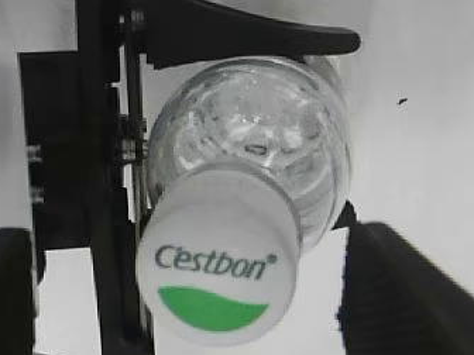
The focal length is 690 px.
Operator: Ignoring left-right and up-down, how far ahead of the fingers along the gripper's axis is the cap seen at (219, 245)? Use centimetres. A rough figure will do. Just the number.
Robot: 1
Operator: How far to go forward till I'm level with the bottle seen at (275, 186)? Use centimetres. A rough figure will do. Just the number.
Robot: 3
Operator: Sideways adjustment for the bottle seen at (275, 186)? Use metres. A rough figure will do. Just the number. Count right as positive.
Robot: 0.02
